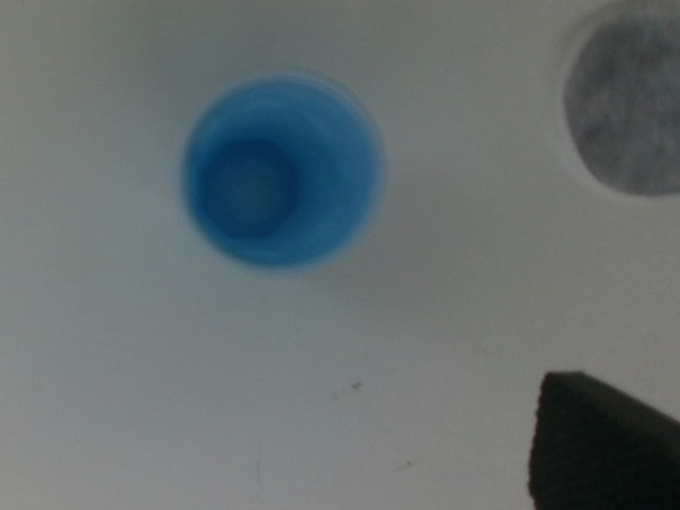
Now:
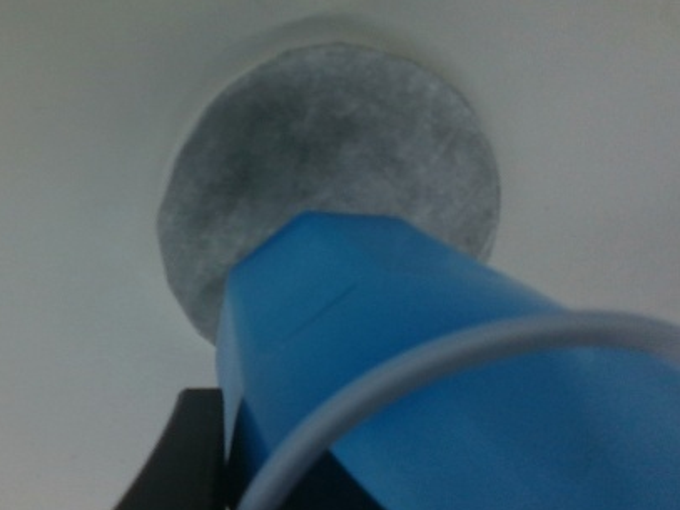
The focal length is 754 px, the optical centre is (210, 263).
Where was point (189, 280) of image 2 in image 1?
[583, 134]
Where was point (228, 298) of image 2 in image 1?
[607, 145]
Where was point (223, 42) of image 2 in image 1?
[607, 3]
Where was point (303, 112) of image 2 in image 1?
[650, 41]
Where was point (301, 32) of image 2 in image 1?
[648, 0]
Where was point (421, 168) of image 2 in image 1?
out of view
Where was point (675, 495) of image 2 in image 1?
out of view
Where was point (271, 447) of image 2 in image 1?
on the gripper
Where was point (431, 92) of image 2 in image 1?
out of view
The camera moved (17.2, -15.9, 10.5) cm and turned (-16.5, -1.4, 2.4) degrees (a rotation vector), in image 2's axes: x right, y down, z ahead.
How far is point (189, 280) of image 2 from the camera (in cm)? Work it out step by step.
Match in image 1: (583, 134)
Lens distortion: small
Corrected for the turn = (583, 134) rotated by (16.5, 1.4, -2.4) degrees = (635, -130)
Parallax in x = 635 - 189 = 446 px
Pixels from centre = 635 - 210 = 425 px
Depth = (focal length * move right - pixels from centre * move ahead) / parallax = (754 * 17.2 - 425 * 10.5) / 446 = (12968.8 - 4462.5) / 446 = 8506.3 / 446 = 19.1 cm
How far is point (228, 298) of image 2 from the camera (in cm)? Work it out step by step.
Match in image 1: (607, 145)
Lens distortion: small
Corrected for the turn = (607, 145) rotated by (16.5, 1.4, -2.4) degrees = (661, -118)
Parallax in x = 661 - 228 = 433 px
Pixels from centre = 661 - 210 = 451 px
Depth = (focal length * move right - pixels from centre * move ahead) / parallax = (754 * 17.2 - 451 * 10.5) / 433 = (12968.8 - 4735.5) / 433 = 8233.3 / 433 = 19.0 cm
